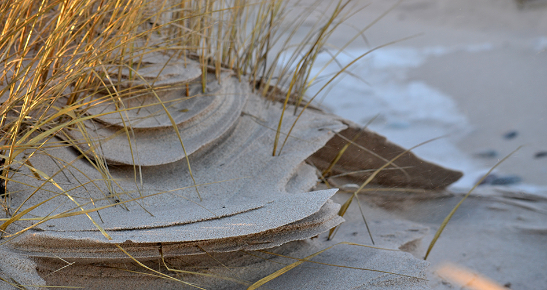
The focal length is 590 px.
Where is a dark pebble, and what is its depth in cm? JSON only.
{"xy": [500, 180], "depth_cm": 124.3}
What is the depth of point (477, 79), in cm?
178.6
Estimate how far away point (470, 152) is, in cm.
144.9
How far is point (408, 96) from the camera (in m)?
1.796
